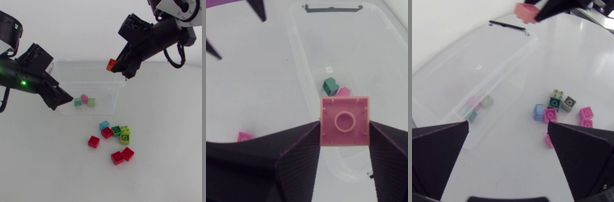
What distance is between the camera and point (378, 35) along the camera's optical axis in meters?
0.30

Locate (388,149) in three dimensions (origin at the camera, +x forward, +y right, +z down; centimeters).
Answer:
(6.0, 3.1, 2.0)

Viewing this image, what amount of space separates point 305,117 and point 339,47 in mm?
181

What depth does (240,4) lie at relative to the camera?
51.2 cm

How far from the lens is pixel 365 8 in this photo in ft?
0.95

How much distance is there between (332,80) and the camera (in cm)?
37.0

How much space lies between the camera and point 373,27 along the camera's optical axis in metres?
0.30

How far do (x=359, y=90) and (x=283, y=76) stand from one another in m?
0.19

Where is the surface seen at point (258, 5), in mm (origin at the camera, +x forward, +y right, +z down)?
(186, -67, -115)

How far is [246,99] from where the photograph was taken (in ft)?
1.21

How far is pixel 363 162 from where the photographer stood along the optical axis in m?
0.33

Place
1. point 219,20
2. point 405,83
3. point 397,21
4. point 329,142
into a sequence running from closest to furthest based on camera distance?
point 329,142 < point 405,83 < point 219,20 < point 397,21

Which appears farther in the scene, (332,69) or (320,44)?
(332,69)

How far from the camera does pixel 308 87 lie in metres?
0.20

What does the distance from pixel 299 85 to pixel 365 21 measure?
20.6 centimetres

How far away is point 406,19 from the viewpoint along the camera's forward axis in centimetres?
53.3

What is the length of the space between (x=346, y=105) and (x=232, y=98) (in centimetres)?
33.2

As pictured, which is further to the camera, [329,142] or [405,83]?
[405,83]

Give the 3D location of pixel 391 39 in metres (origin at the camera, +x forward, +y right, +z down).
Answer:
(0.267, 0.150, -0.112)

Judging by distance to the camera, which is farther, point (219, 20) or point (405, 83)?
point (219, 20)

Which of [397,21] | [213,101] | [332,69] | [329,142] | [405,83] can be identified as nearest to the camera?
[329,142]

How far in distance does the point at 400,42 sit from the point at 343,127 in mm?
235
